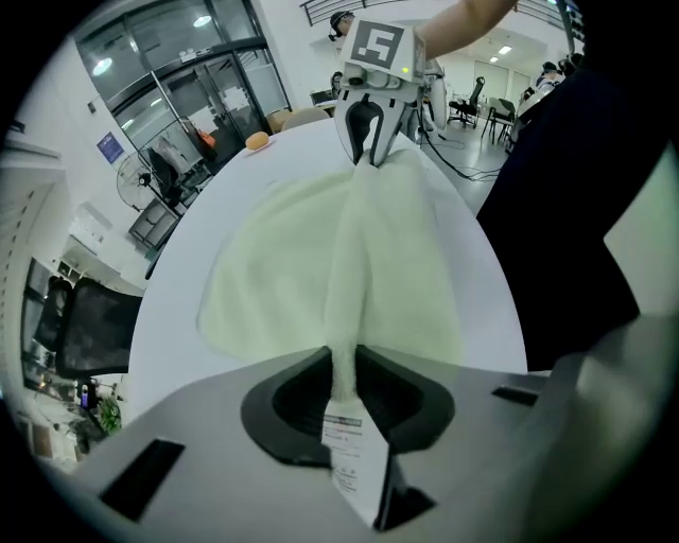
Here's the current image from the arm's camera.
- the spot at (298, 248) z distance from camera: 16.8 centimetres.
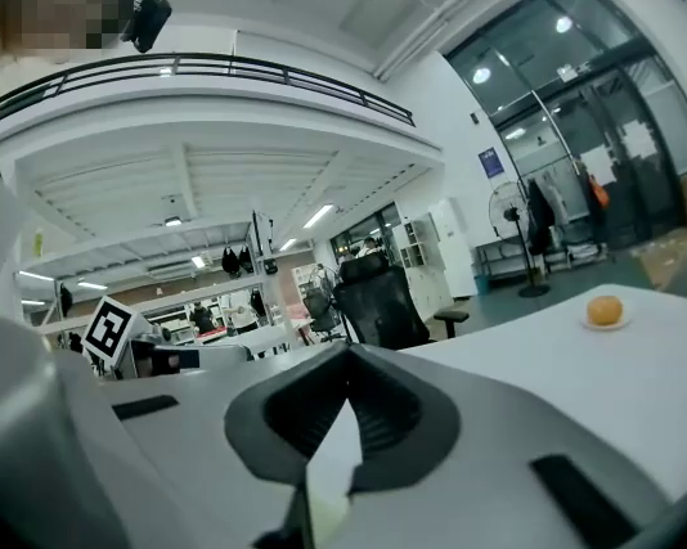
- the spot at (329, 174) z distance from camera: 266.8 centimetres.
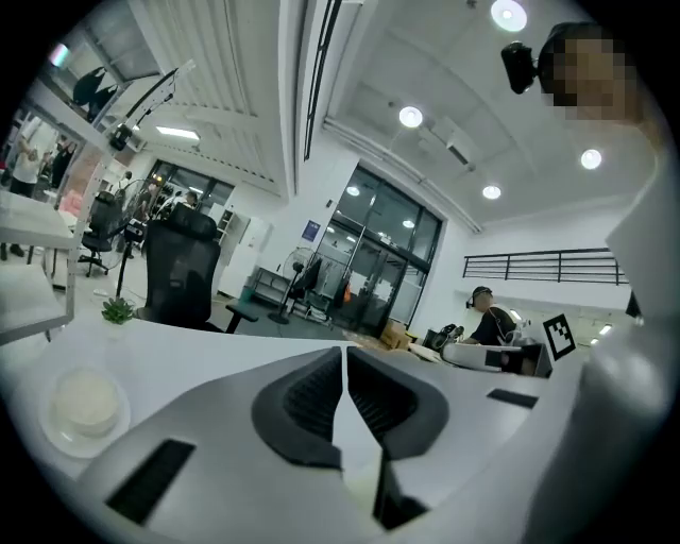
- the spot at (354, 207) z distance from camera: 411.9 centimetres.
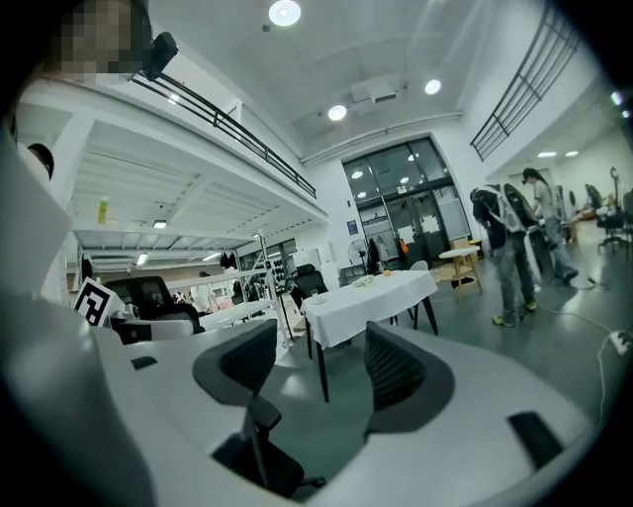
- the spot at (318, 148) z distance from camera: 478.8 centimetres.
